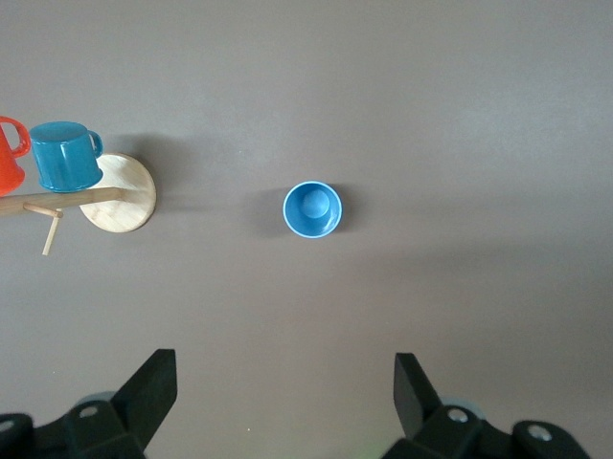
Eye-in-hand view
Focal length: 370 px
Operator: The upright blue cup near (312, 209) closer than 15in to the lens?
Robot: No
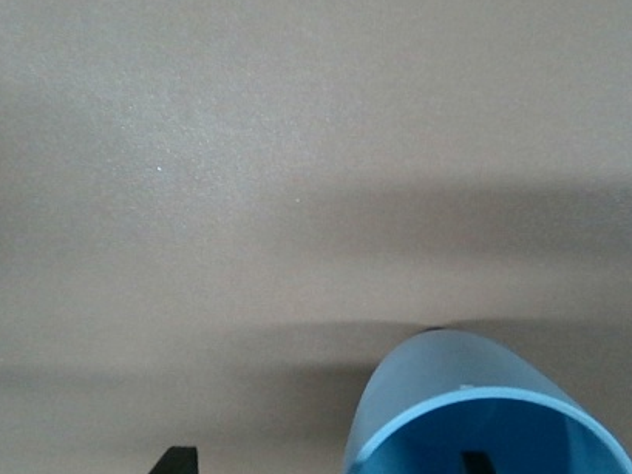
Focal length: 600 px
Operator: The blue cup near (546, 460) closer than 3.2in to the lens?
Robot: No
